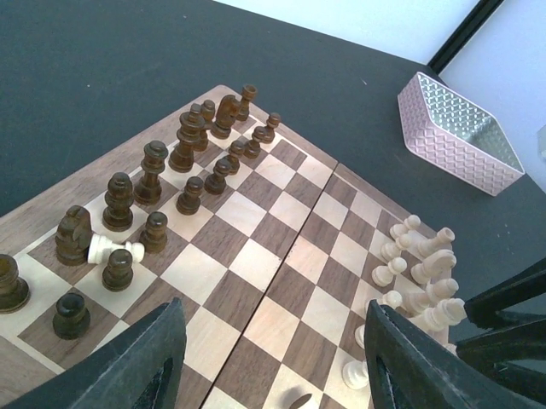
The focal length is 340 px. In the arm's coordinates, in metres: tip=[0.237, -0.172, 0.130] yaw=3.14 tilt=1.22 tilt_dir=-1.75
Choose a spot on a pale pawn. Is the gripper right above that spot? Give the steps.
Pale pawn: pixel (384, 274)
Spot straight below the gripper: (191, 395)
Error right in the picture: about 0.130 m
Error up in the picture: about 0.093 m
Picture right, in the arm's axes = (cos(yaw), sin(yaw)) = (cos(3.14), sin(3.14)) = (-1.000, 0.002)
Picture up, in the arm's axes = (-sin(yaw), cos(yaw)) = (-0.002, -1.000)
Move = error right * picture right + error up * picture up = 0.130 * (-1.000, 0.002) + 0.093 * (-0.002, -1.000) = (-0.130, -0.093) m
Goal = tip + move = (0.237, -0.172) + (-0.130, -0.093) = (0.107, -0.265) m
Distance to move = sqrt((-0.130)^2 + (-0.093)^2) = 0.160 m
Lined up (within 0.02 m)? 0.160 >= 0.02, so no
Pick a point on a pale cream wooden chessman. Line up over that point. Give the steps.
Pale cream wooden chessman: pixel (444, 238)
Spot straight below the gripper: (191, 395)
Error right in the picture: about 0.191 m
Error up in the picture: about 0.133 m
Picture right, in the arm's axes = (cos(yaw), sin(yaw)) = (cos(3.14), sin(3.14)) = (-1.000, 0.002)
Picture up, in the arm's axes = (-sin(yaw), cos(yaw)) = (-0.002, -1.000)
Move = error right * picture right + error up * picture up = 0.191 * (-1.000, 0.002) + 0.133 * (-0.002, -1.000) = (-0.191, -0.133) m
Goal = tip + move = (0.237, -0.172) + (-0.191, -0.133) = (0.046, -0.305) m
Distance to move = sqrt((-0.191)^2 + (-0.133)^2) = 0.233 m
Already lined up (within 0.02 m)? 0.233 >= 0.02, so no
